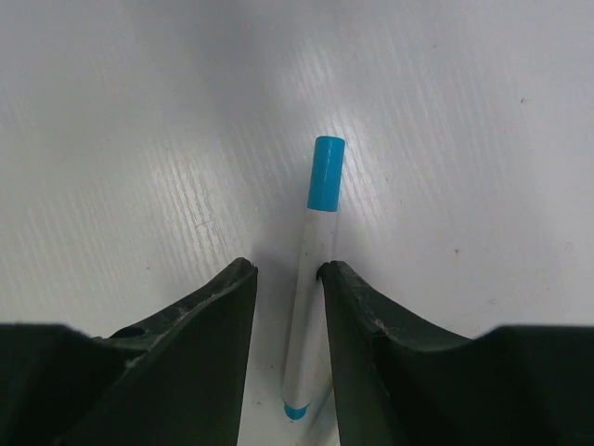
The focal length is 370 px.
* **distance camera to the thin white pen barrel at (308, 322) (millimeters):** 154
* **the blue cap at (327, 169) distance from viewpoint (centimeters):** 14.8
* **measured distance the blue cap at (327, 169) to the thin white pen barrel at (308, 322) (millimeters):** 65
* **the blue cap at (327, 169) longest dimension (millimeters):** 30
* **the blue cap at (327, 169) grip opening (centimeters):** 1.2
